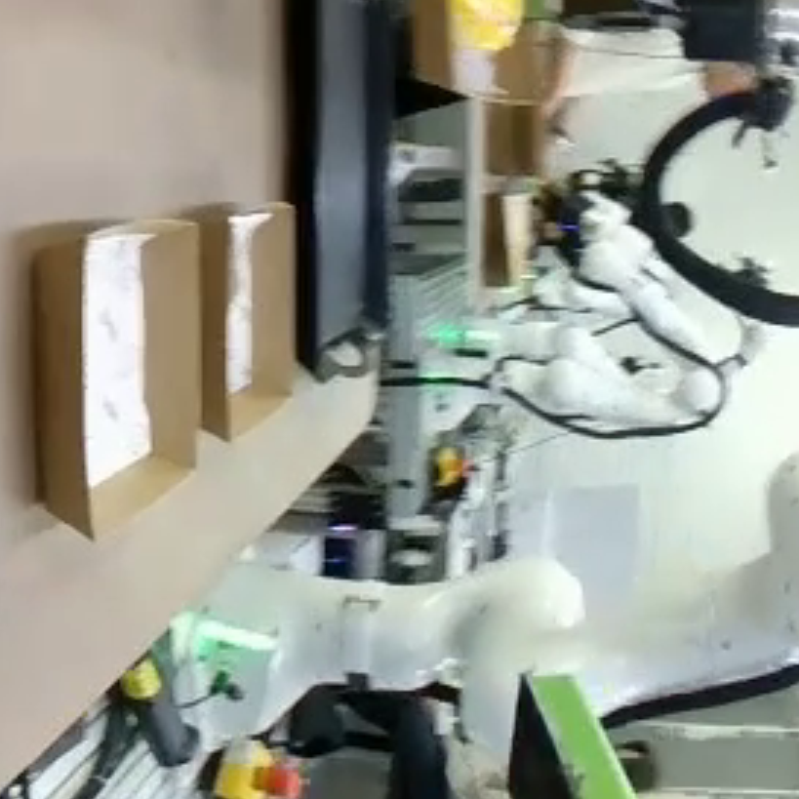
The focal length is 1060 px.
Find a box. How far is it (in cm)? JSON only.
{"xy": [83, 496], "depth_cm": 49.2}
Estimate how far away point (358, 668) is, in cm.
107.5
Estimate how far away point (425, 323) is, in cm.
284.8
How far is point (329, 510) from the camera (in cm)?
281.4
